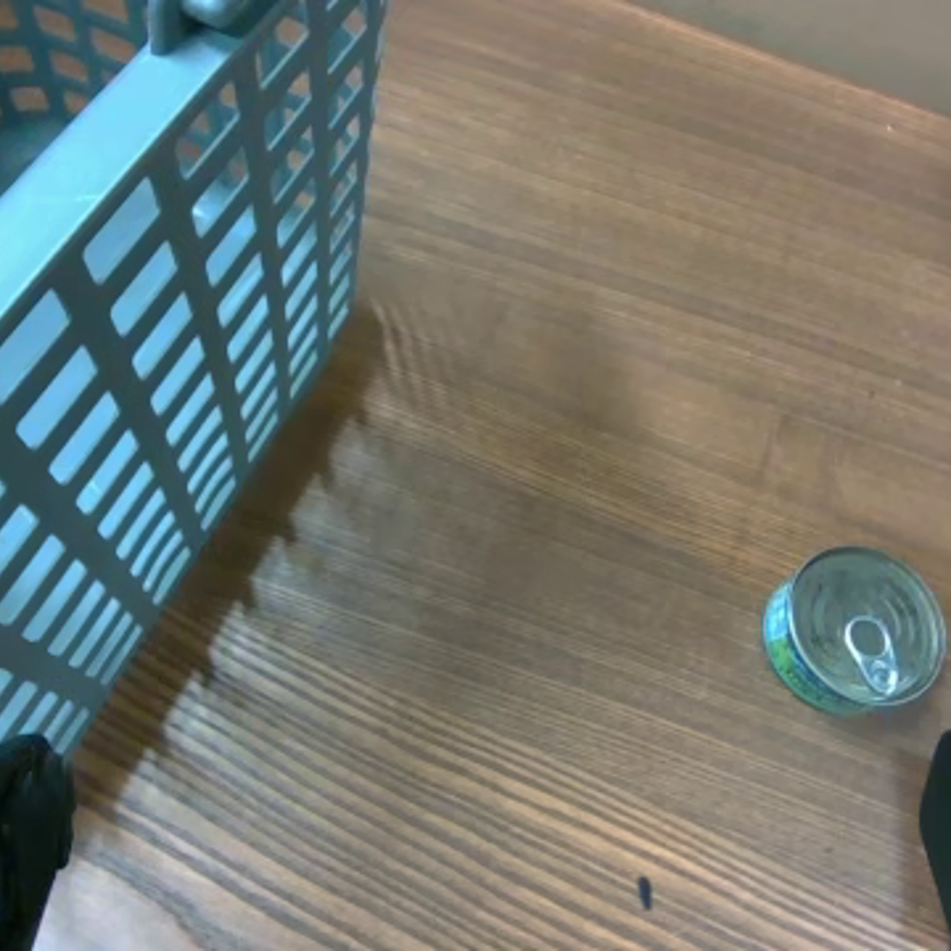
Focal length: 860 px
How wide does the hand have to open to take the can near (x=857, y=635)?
approximately 75 mm
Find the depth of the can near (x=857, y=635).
approximately 391 mm
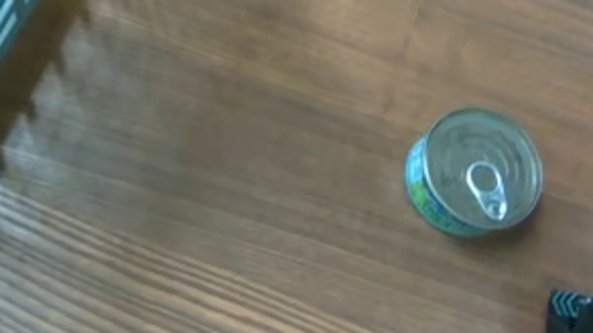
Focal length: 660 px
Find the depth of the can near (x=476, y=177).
approximately 390 mm
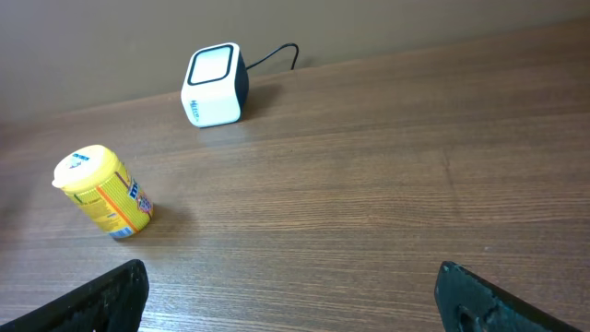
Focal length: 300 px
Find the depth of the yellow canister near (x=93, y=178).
approximately 275 mm
